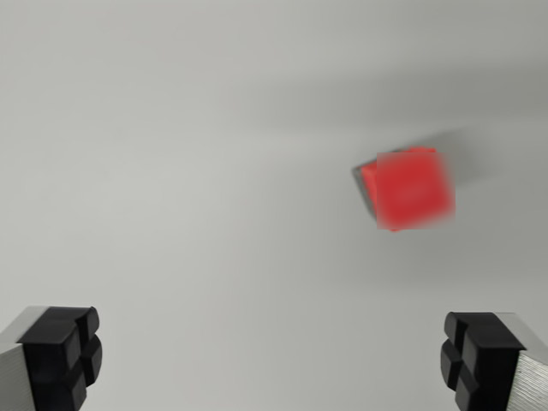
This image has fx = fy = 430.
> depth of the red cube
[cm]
35.8 cm.
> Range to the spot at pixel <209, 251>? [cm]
48.3 cm.
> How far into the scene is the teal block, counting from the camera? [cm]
Not in this picture.
